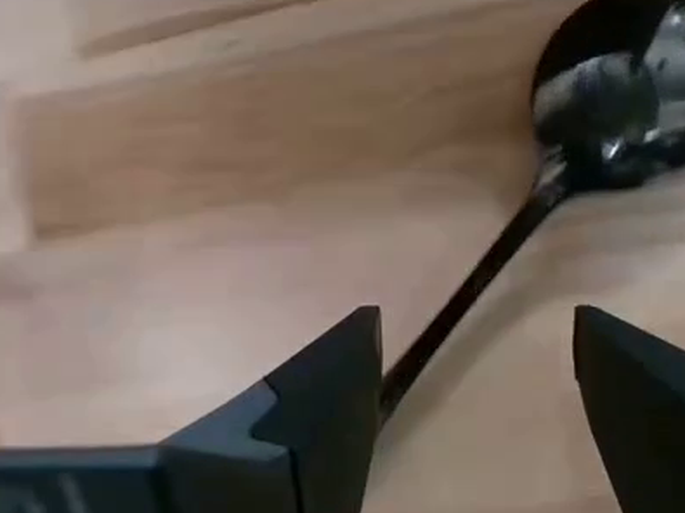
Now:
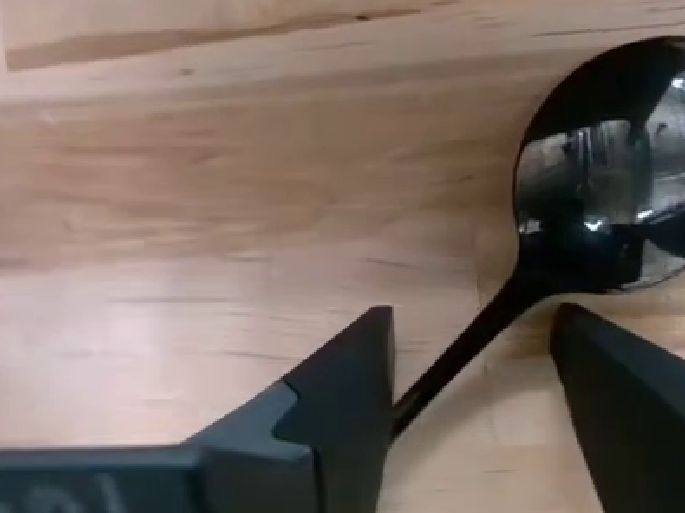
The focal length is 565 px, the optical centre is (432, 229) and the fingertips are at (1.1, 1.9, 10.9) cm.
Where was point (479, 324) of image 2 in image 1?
[503, 241]
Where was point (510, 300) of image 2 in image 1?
[533, 211]
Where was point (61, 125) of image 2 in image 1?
[127, 101]
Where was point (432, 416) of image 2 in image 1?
[455, 345]
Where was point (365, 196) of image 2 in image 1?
[399, 132]
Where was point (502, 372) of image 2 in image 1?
[532, 279]
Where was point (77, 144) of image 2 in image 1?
[141, 116]
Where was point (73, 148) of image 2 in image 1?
[138, 119]
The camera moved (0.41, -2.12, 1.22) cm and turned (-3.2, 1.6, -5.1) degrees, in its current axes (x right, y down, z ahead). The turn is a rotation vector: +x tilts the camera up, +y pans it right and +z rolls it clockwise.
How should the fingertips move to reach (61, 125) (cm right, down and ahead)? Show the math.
Match in image 1: (127, 101)
Lens distortion: small
Without the rotation = (127, 101) rotated by (3.2, -1.6, 5.1) degrees = (116, 37)
Parallax in y = 37 - 125 = -88 px
Pixels from centre = 37 - 229 = -192 px
Depth = (focal length · move down - pixels from centre · move ahead) / parallax = (565 · (-2.12) - (-192) · 1.22) / (-88) = (-1197.8 - (-234.24)) / (-88) = -963.56 / (-88) = 10.9 cm
Right of the camera = (x - centre x) · depth / focal length = (61 - 432) · 10.9 / 565 = -7.2 cm
Down from the camera = (y - centre y) · depth / focal length = (125 - 229) · 10.9 / 565 = -2.0 cm
Offset = (right, down, depth) - fingertips = (-7.2, -2.0, 10.9) - (1.1, 1.9, 10.9) = (-8.3, -3.9, 0.0) cm
Between the fingers? no
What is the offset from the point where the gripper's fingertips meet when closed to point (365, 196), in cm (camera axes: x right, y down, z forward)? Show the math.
Match in image 1: (399, 132)
Lens distortion: small
Without the rotation = (399, 132) rotated by (3.2, -1.6, 5.1) degrees = (393, 96)
Parallax in y = 96 - 196 = -100 px
Pixels from centre = 96 - 229 = -133 px
Depth = (focal length · move down - pixels from centre · move ahead) / parallax = (565 · (-2.12) - (-133) · 1.22) / (-100) = (-1197.8 - (-162.26)) / (-100) = -1035.54 / (-100) = 10.4 cm
Right of the camera = (x - centre x) · depth / focal length = (365 - 432) · 10.4 / 565 = -1.2 cm
Down from the camera = (y - centre y) · depth / focal length = (196 - 229) · 10.4 / 565 = -0.6 cm
Offset = (right, down, depth) - fingertips = (-1.2, -0.6, 10.4) - (1.1, 1.9, 10.9) = (-2.3, -2.5, -0.5) cm
Between the fingers? no
